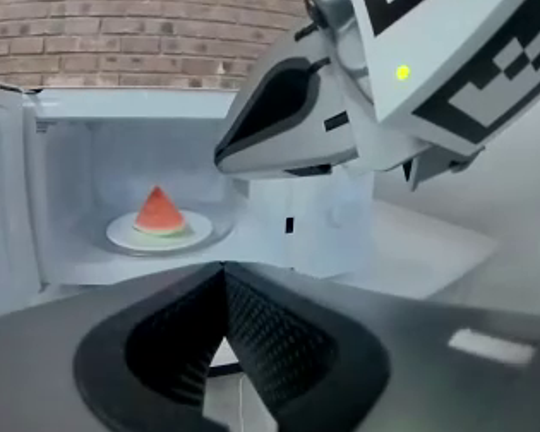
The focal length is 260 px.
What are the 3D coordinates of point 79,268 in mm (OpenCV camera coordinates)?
(-222, 76, 270)

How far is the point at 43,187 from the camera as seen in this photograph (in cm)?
23.4

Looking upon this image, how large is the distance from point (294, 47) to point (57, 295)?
36.0cm

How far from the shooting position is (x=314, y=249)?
34.2 centimetres

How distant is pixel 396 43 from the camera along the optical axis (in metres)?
0.06

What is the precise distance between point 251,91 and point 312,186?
0.604ft

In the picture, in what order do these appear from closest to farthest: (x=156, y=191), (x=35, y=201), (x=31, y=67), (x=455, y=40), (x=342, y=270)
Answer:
1. (x=455, y=40)
2. (x=35, y=201)
3. (x=156, y=191)
4. (x=342, y=270)
5. (x=31, y=67)

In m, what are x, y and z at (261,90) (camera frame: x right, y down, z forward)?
(-0.004, -0.077, 0.147)

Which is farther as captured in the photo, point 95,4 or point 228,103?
point 95,4

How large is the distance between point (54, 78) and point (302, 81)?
2.556 ft

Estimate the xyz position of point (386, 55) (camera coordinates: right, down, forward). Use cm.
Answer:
(3.6, -4.4, 6.4)

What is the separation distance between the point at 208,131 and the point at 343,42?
0.46 m

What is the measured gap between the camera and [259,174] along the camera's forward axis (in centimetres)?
15.1

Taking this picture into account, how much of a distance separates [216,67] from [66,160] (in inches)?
21.00

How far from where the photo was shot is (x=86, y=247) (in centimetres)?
29.2

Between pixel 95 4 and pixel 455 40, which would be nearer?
pixel 455 40

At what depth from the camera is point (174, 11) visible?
563 millimetres

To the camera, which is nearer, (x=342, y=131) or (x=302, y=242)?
(x=342, y=131)

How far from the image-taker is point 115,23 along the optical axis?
512 mm

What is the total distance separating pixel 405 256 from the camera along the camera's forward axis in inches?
21.99

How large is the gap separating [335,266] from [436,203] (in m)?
0.53

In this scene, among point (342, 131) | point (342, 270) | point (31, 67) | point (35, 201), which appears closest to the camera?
point (342, 131)

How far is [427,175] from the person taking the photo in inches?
4.96
